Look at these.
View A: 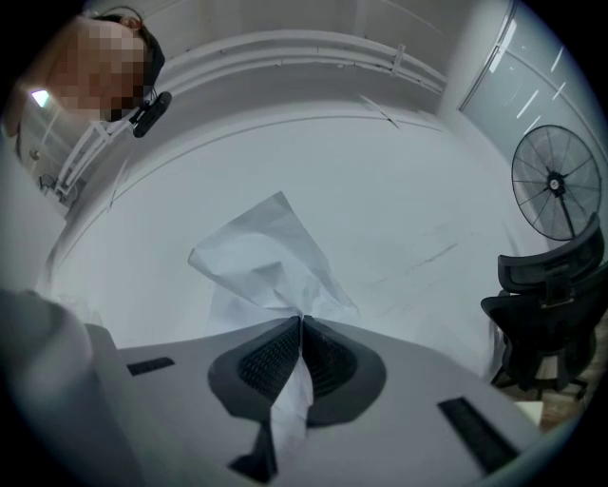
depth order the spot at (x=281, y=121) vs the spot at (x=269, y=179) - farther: the spot at (x=281, y=121)
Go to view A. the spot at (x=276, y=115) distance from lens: 80.3 centimetres
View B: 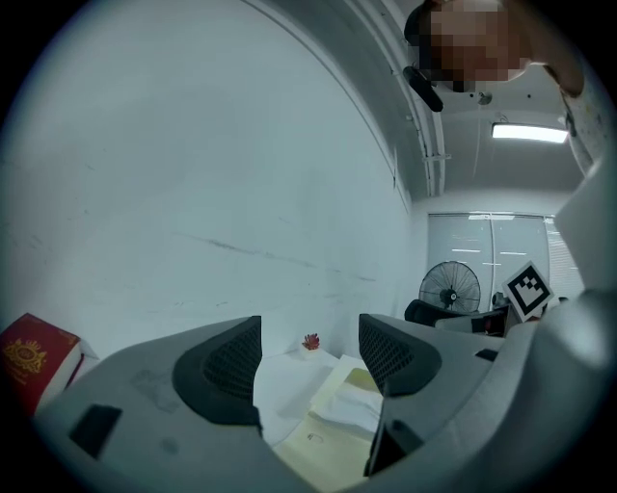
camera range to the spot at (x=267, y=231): 36.4 centimetres
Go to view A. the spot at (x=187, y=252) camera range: 49.2 centimetres
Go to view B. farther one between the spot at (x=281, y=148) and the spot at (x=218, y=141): the spot at (x=281, y=148)
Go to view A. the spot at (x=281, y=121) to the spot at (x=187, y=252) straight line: 95.7 centimetres
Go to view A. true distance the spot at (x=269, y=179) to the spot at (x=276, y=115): 64.6 centimetres
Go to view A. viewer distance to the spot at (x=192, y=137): 76.8 centimetres
